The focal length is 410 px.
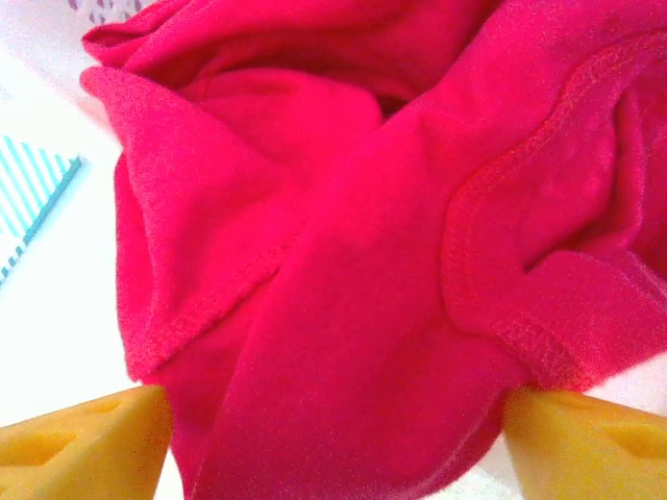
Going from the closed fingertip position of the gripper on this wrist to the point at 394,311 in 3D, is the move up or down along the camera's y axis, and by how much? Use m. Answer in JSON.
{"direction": "up", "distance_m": 0.021}

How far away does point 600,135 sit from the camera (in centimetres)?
9.7

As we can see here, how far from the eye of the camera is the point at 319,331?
93mm

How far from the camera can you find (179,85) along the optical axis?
0.127m

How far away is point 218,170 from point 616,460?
0.326 ft

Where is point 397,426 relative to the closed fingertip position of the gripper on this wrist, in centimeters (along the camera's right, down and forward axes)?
(1.4, 0.5, 0.1)

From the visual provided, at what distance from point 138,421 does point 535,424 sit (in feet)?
0.257

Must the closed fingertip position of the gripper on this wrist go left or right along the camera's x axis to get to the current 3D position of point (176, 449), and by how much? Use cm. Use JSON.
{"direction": "left", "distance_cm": 3.8}

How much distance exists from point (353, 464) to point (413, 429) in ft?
0.051

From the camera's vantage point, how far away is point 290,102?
0.400ft

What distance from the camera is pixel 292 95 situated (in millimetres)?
122

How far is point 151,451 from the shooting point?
86mm

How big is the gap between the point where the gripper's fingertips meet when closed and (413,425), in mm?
18

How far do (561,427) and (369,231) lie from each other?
5.2 centimetres

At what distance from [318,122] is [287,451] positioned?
0.087 meters

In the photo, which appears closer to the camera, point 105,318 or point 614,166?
point 614,166

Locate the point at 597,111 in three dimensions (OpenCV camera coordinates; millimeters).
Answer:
(62, -32, 93)

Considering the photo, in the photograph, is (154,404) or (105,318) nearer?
(154,404)

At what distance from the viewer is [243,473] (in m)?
0.089

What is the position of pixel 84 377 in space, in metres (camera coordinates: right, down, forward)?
(-0.177, 0.091, 0.294)

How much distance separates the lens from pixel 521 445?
8.6cm

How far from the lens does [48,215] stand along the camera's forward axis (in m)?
0.353

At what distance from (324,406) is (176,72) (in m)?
0.107

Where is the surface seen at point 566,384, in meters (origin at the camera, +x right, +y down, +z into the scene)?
(0.050, 0.028, 0.085)
